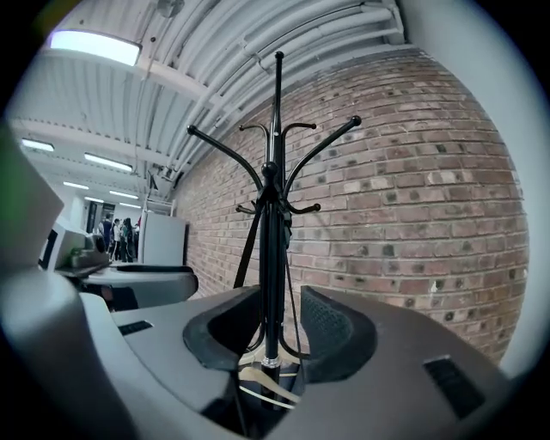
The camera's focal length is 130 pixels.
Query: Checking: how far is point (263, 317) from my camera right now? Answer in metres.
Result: 0.234 m
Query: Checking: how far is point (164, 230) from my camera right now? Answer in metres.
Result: 1.263 m
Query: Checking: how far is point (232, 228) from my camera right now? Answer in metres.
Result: 0.882 m
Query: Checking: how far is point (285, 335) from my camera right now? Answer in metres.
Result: 0.511 m
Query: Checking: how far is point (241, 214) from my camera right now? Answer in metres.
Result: 0.840 m
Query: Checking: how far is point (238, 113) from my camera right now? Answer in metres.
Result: 1.070 m
